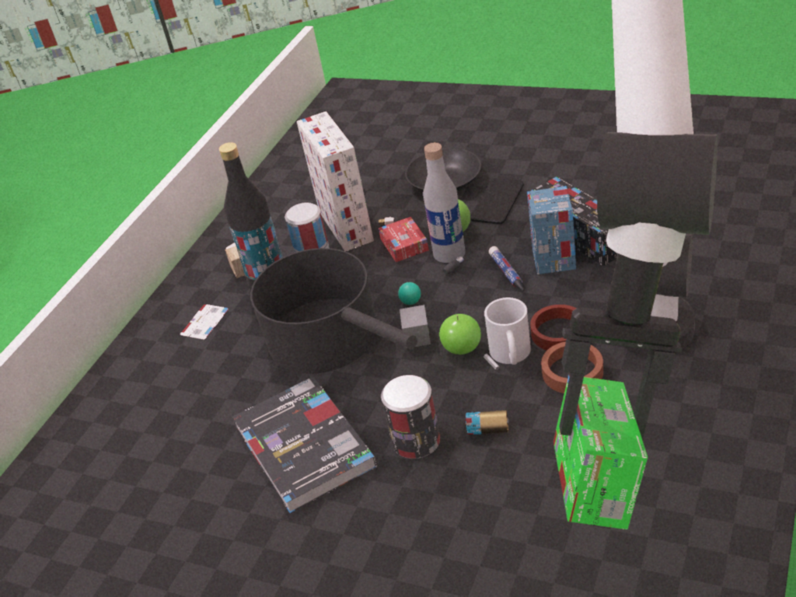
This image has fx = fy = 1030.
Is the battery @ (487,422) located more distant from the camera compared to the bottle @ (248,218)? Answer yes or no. no
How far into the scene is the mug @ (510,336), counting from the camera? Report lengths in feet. About 5.3 ft.
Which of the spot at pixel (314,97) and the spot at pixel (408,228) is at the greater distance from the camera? The more distant is the spot at pixel (314,97).
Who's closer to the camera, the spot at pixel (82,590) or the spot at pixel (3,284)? The spot at pixel (82,590), it seems.
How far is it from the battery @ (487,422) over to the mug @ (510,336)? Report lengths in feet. Estimated: 0.5 ft.
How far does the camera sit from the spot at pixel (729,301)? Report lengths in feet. Roughly 5.6 ft from the viewpoint.
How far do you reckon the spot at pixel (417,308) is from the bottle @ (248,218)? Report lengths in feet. Straight line: 1.1 ft.
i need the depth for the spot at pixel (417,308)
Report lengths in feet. Close to 5.7 ft.
